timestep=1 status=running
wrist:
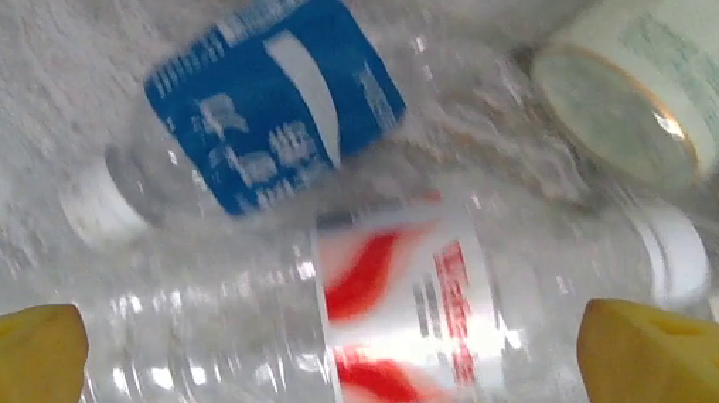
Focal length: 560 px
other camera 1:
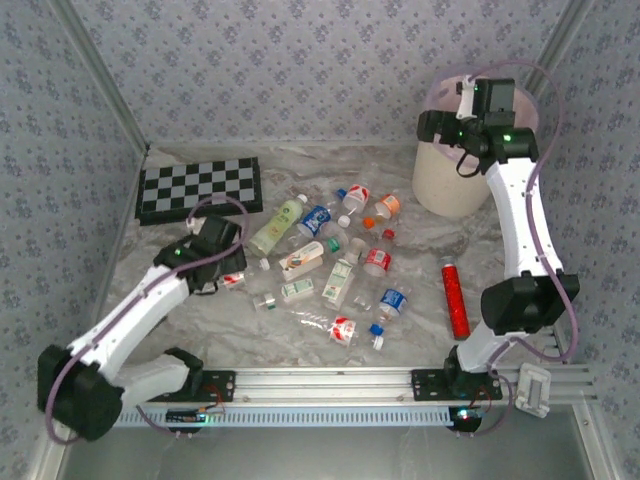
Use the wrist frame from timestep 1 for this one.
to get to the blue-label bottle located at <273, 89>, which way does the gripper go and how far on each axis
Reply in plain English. 17 mm to the left, 9 mm up and 87 mm forward from the fingertips.
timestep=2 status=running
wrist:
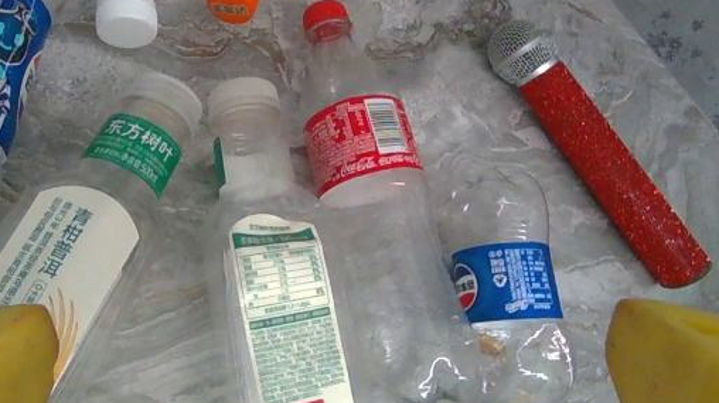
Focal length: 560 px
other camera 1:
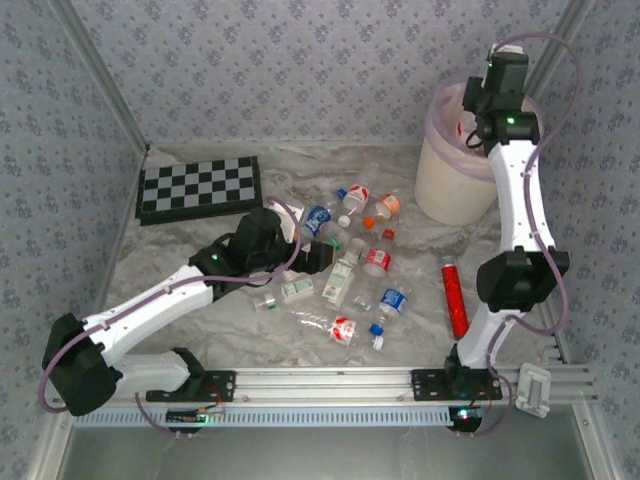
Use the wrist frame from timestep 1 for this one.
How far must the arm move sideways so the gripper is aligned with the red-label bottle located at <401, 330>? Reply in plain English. Estimate: 20 mm to the right.
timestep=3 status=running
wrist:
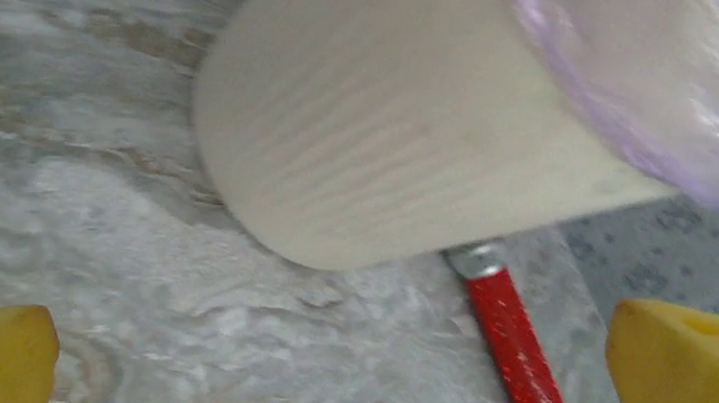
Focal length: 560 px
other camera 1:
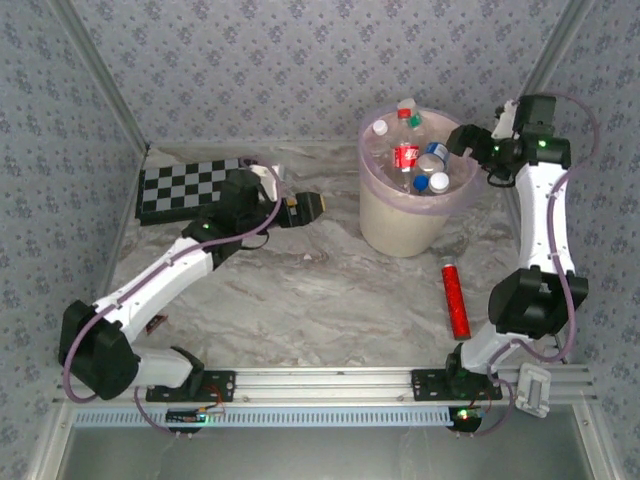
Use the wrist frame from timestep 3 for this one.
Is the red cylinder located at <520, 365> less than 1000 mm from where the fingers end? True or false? True
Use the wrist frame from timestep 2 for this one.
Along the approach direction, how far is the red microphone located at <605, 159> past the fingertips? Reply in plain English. About 292 mm, forward only.
